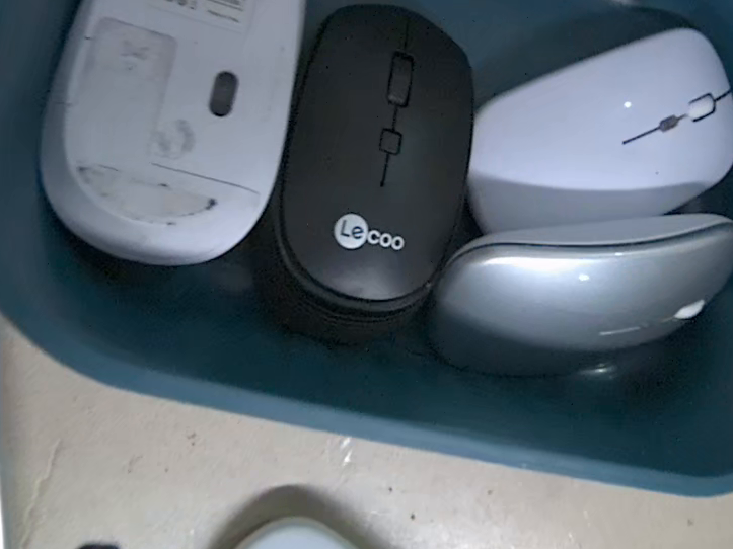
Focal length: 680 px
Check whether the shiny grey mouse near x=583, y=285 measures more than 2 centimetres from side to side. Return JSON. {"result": true}
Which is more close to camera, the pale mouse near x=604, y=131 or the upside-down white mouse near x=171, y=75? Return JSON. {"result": "upside-down white mouse"}
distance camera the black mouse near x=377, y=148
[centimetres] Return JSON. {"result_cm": 20}
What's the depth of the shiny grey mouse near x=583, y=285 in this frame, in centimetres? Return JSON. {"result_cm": 21}
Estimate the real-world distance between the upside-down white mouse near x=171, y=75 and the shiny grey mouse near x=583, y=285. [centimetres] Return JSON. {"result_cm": 13}
